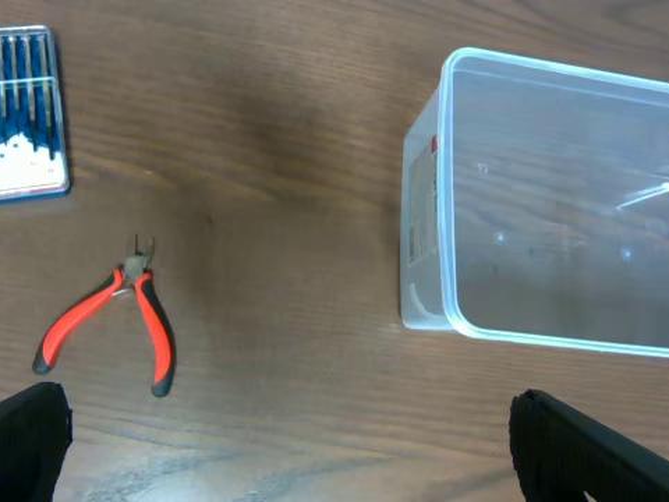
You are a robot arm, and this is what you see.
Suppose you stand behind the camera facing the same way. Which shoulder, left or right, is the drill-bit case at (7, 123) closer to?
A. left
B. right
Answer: A
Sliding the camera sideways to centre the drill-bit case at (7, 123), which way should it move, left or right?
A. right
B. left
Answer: B
